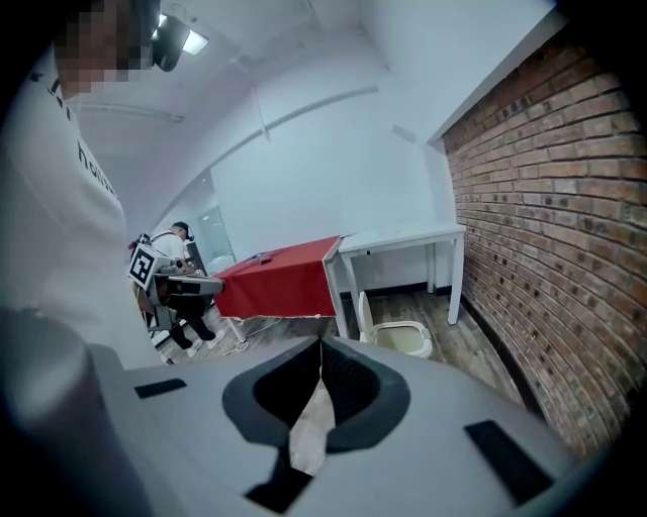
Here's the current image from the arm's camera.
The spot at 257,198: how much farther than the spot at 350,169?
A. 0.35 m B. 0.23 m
A. 0.35 m
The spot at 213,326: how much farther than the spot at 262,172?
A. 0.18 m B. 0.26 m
B. 0.26 m
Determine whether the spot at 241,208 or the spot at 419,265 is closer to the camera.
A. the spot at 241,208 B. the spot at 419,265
B. the spot at 419,265
